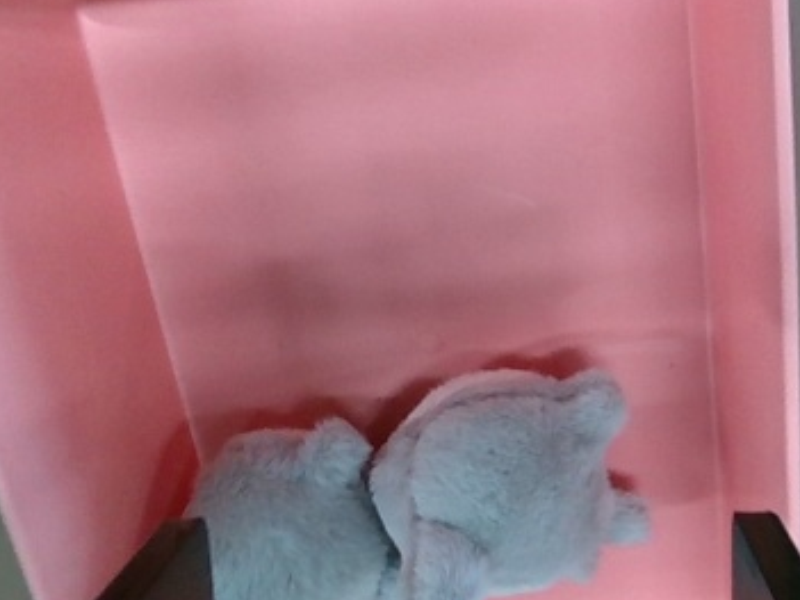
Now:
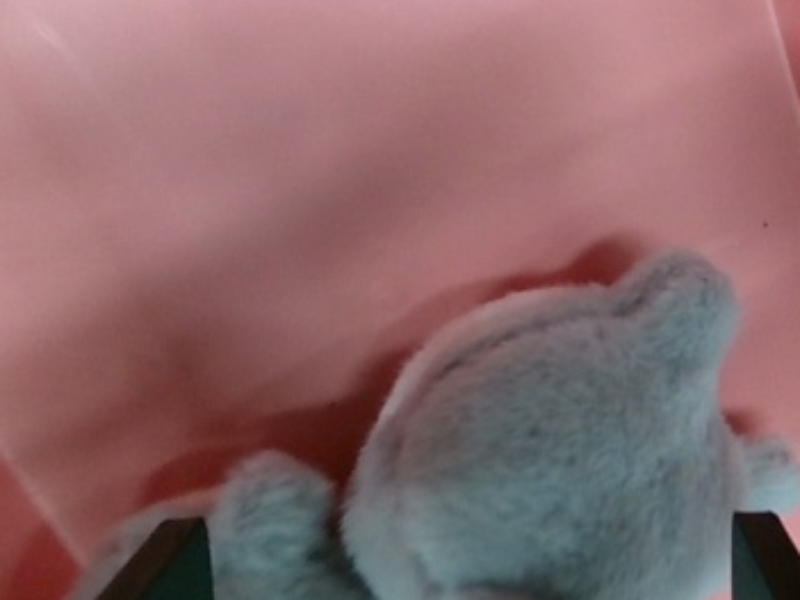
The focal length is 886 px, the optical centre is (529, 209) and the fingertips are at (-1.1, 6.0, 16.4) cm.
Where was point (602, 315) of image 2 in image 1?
[548, 398]
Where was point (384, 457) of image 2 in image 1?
[407, 442]
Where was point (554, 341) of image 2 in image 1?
[517, 405]
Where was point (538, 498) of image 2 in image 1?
[483, 486]
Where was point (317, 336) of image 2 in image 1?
[383, 358]
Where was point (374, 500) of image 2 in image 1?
[396, 464]
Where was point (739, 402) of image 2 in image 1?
[624, 469]
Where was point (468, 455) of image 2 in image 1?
[454, 454]
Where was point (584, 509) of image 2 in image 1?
[506, 500]
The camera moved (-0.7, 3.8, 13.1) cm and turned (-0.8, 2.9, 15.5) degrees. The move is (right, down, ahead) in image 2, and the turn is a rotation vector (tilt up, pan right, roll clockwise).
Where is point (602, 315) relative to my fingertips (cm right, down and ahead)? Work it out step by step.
In image 1: (548, 398)
Lens distortion: small
Corrected for the turn = (548, 398) rotated by (0.8, -2.9, -15.5) degrees = (552, 379)
Shift in y = 379 - 315 = 64 px
Pixels from centre = 379 - 209 = 170 px
Depth = (focal length × move down - pixels from centre × move ahead) / shift = (886 × 3.8 - 170 × 13.1) / 64 = (3366.8 - 2227) / 64 = 1139.8 / 64 = 17.8 cm
Right of the camera = (x - centre x) × depth / focal length = (602 - 529) × 17.8 / 886 = 1.5 cm
Down from the camera = (y - centre y) × depth / focal length = (315 - 209) × 17.8 / 886 = 2.1 cm
Offset = (right, down, depth) - fingertips = (1.5, 2.1, 17.8) - (-1.1, 6.0, 16.4) = (2.6, -3.9, 1.4) cm
Between the fingers? no
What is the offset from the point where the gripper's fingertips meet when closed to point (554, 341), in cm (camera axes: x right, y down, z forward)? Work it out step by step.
In image 1: (517, 405)
Lens distortion: small
Corrected for the turn = (517, 405) rotated by (0.8, -2.9, -15.5) degrees = (524, 394)
Shift in y = 394 - 341 = 53 px
Pixels from centre = 394 - 209 = 185 px
Depth = (focal length × move down - pixels from centre × move ahead) / shift = (886 × 3.8 - 185 × 13.1) / 53 = (3366.8 - 2423.5) / 53 = 943.3 / 53 = 17.8 cm
Right of the camera = (x - centre x) × depth / focal length = (554 - 529) × 17.8 / 886 = 0.5 cm
Down from the camera = (y - centre y) × depth / focal length = (341 - 209) × 17.8 / 886 = 2.7 cm
Offset = (right, down, depth) - fingertips = (0.5, 2.7, 17.8) - (-1.1, 6.0, 16.4) = (1.6, -3.3, 1.4) cm
Between the fingers? no
